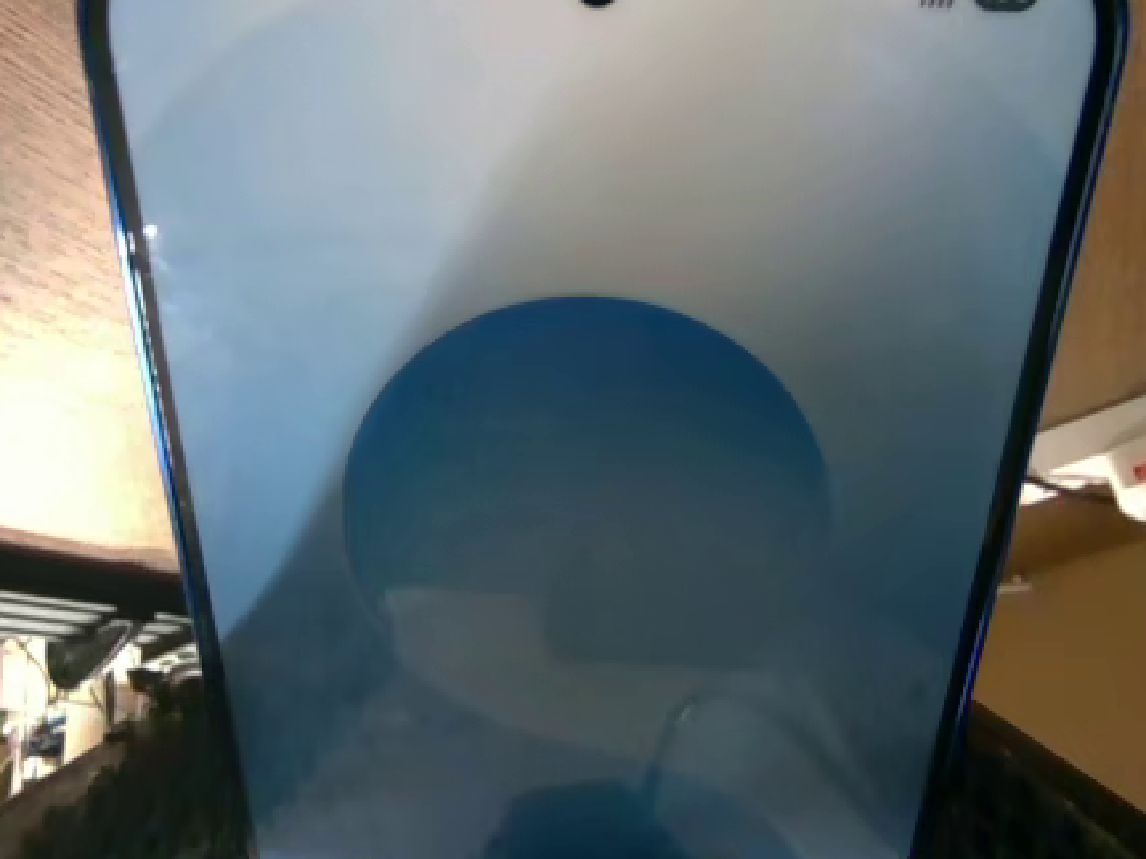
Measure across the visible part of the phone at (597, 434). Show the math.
Physical size ~ 7.4 cm
Edge pixels: (160, 434), (1030, 434)
Size in the image = 1030 - 160 = 870 px
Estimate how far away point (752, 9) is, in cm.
6.0
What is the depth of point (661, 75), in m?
0.062
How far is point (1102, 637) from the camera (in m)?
0.790
